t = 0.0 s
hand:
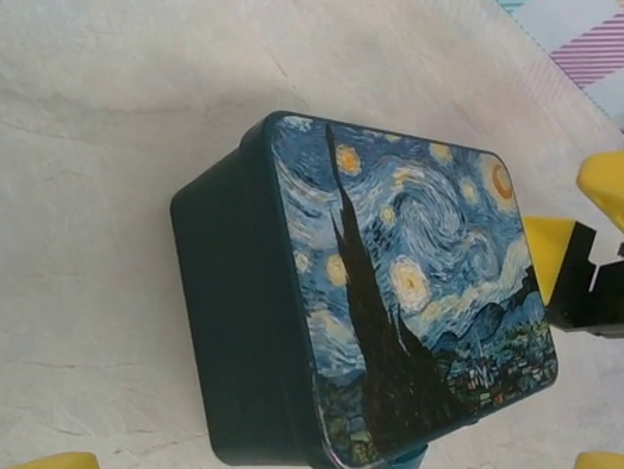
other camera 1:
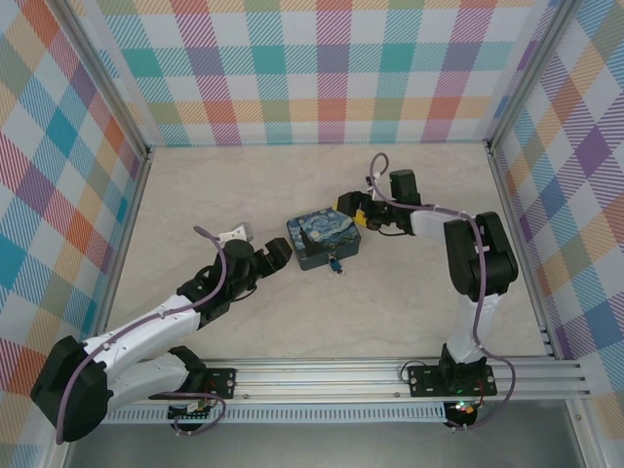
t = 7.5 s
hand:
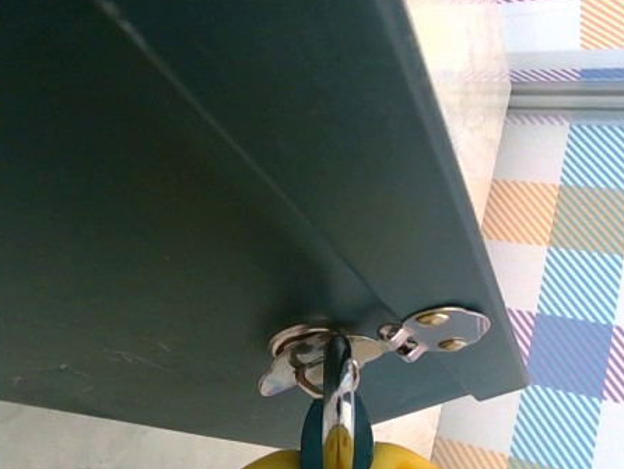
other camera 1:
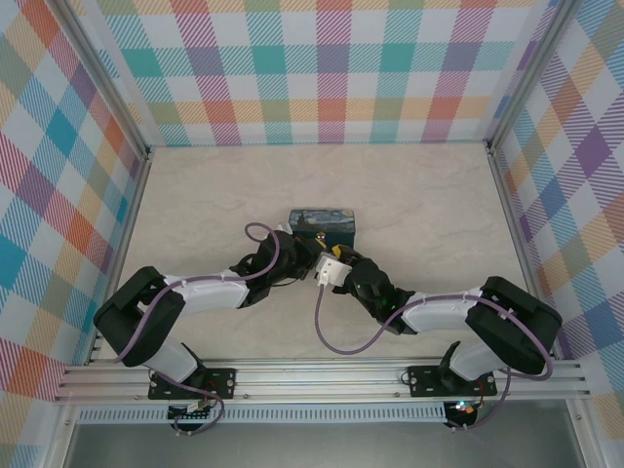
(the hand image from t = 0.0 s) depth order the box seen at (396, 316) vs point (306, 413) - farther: box seen at (396, 316)
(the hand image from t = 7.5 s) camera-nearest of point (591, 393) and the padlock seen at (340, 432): padlock seen at (340, 432)
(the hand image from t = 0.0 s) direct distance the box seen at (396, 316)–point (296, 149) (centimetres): 7.3
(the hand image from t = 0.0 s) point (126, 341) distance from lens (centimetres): 21.4
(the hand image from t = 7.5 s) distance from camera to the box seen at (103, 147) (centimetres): 5.7
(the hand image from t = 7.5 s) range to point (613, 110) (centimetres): 70.4
